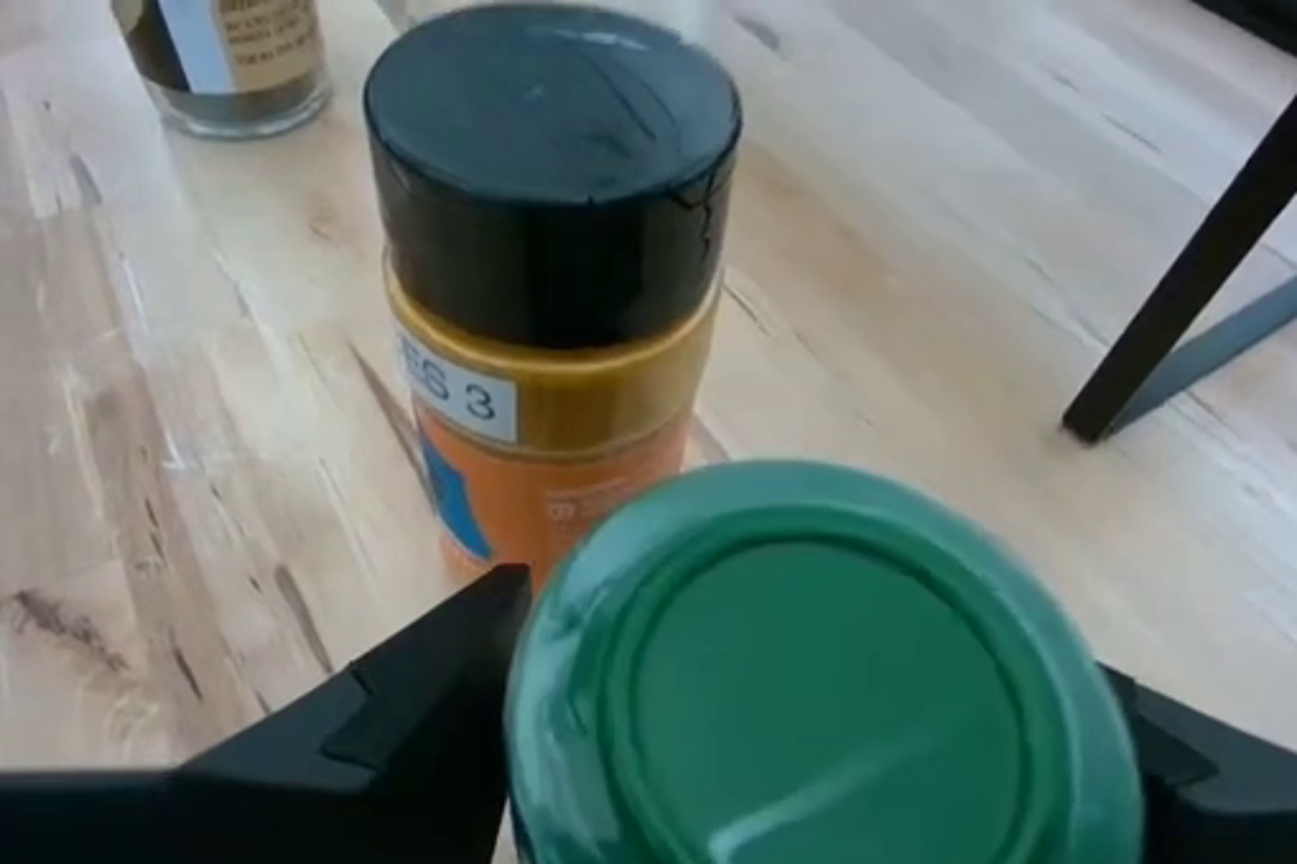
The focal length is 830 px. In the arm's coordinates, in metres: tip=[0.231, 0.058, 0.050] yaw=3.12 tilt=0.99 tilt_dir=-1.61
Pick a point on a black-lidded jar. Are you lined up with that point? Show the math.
Black-lidded jar: at (561, 284)
Going straight down, the gripper lands at: (682, 760)
Error right in the picture ≈ -0.020 m
Error up in the picture ≈ 0.021 m
Picture right, in the arm's axes = (cos(yaw), sin(yaw)) = (cos(3.12), sin(3.12)) = (-1.000, 0.022)
Picture up, in the arm's axes = (-sin(yaw), cos(yaw)) = (-0.022, -1.000)
Move = error right × picture right + error up × picture up = -0.020 × (-1.000, 0.022) + 0.021 × (-0.022, -1.000) = (0.020, -0.021) m
Target = tip + move = (0.231, 0.058) + (0.020, -0.021) = (0.251, 0.037) m
Distance to move = √(0.020² + (-0.021)²) = 0.029 m
Lined up (within 0.02 m)? 0.029 ≥ 0.02, so no
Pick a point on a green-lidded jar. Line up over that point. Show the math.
Green-lidded jar: at (819, 689)
Going straight down, the gripper lands at: (682, 760)
Error right in the picture ≈ 0.002 m
Error up in the picture ≈ -0.026 m (as if seen from straight overhead; perspective puts the point's pixel above the landing spot)
Picture right, in the arm's axes = (cos(yaw), sin(yaw)) = (cos(3.12), sin(3.12)) = (-1.000, 0.022)
Picture up, in the arm's axes = (-sin(yaw), cos(yaw)) = (-0.022, -1.000)
Move = error right × picture right + error up × picture up = 0.002 × (-1.000, 0.022) + (-0.026) × (-0.022, -1.000) = (-0.001, 0.026) m
Target = tip + move = (0.231, 0.058) + (-0.001, 0.026) = (0.230, 0.084) m
Distance to move = √((-0.001)² + 0.026²) = 0.026 m
Lined up already (within 0.02 m)? 0.026 ≥ 0.02, so no
